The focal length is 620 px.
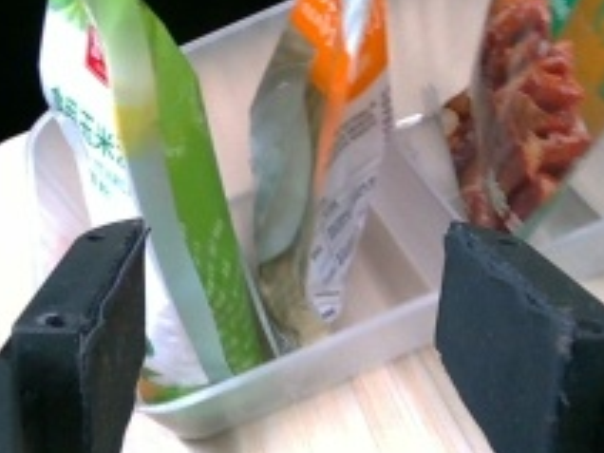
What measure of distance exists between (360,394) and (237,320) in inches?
2.85

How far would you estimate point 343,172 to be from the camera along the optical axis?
23.1 cm

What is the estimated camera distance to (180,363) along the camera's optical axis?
0.710ft

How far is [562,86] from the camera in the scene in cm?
20.9

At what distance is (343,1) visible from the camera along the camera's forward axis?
0.213 metres

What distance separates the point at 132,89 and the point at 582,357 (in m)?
0.107

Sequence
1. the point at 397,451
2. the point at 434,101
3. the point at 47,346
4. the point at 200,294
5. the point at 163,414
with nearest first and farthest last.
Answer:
the point at 47,346 < the point at 200,294 < the point at 163,414 < the point at 397,451 < the point at 434,101

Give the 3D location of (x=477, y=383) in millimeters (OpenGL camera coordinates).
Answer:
(26, -23, -95)

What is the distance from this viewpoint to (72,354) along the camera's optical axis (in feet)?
0.221

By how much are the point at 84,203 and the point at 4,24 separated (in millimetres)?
722

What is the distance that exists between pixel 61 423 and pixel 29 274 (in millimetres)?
301

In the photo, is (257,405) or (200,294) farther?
(257,405)

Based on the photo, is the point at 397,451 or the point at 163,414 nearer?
the point at 163,414

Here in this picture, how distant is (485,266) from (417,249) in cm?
21.0

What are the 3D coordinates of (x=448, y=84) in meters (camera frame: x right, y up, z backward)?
(0.078, 0.077, -0.344)

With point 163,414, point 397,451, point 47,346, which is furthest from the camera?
point 397,451

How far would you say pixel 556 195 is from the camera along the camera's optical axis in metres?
0.210

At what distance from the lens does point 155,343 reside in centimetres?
21.4

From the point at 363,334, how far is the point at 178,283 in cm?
7.6

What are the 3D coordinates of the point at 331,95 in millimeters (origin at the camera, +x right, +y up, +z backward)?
(10, 45, -214)

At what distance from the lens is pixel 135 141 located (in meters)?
0.146

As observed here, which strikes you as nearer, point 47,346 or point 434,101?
point 47,346

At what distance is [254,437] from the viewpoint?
258 millimetres
